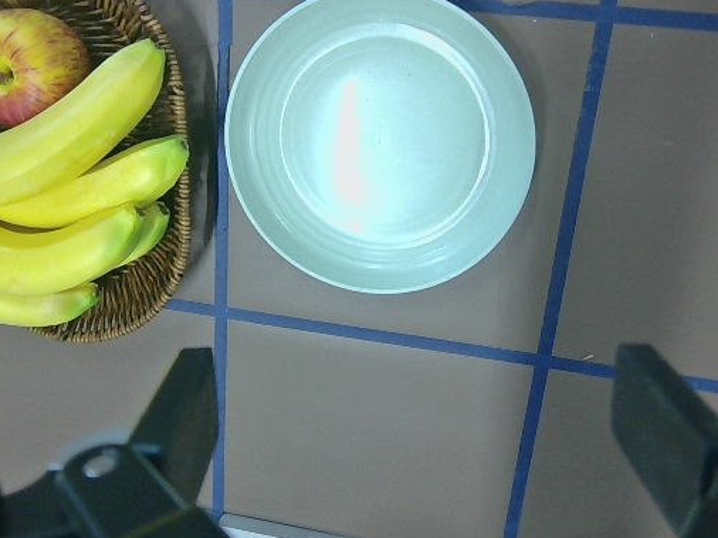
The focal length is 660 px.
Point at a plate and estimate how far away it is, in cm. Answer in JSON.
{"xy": [380, 136], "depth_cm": 43.1}
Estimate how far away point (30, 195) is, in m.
0.399
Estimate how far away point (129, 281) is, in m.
0.480
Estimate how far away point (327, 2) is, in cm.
39.6
